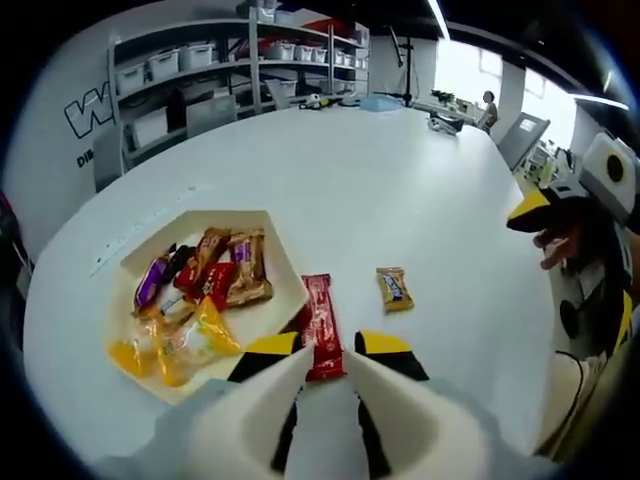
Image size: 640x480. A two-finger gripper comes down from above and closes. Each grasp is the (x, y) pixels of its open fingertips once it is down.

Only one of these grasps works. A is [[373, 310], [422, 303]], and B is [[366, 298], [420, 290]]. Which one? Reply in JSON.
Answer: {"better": "B", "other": "slips"}

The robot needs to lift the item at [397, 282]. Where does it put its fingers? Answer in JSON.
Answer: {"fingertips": [[369, 291], [416, 286]]}

